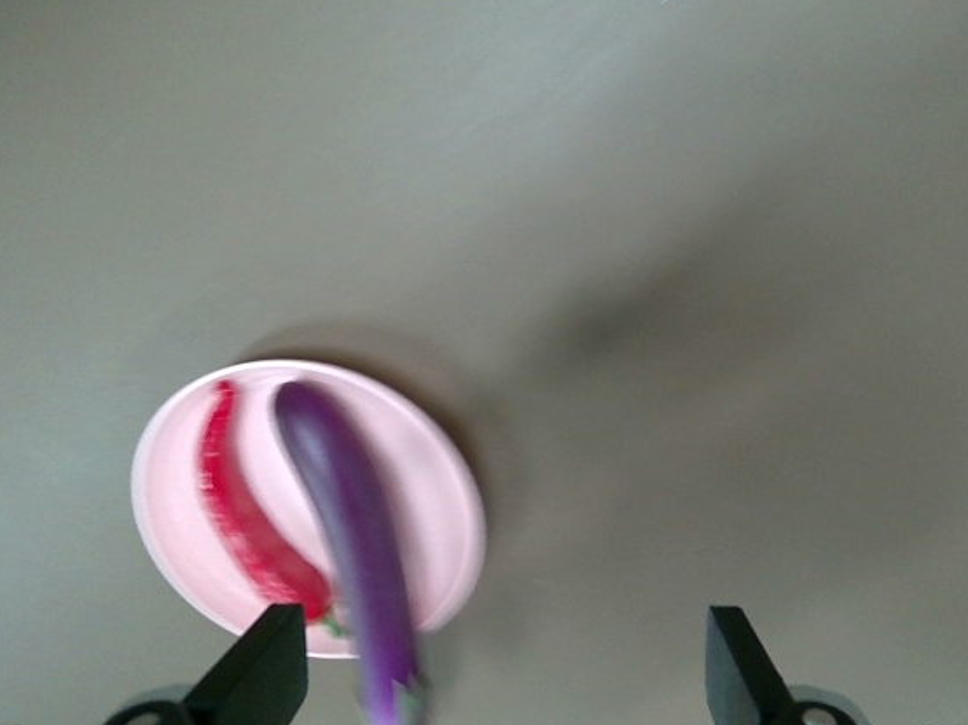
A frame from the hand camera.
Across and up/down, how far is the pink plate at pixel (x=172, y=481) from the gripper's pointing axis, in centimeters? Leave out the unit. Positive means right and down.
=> [-21.5, 2.8]
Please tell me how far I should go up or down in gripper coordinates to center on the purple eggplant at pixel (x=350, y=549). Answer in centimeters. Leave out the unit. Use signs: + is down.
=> 5.6
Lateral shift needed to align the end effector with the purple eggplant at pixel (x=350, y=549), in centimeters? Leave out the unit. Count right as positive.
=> -10.0
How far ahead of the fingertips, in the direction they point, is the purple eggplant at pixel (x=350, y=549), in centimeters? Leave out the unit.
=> 19.7
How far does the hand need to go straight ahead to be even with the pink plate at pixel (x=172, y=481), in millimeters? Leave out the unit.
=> 232
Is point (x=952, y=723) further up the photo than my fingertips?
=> no
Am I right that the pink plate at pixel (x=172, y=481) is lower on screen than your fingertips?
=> no
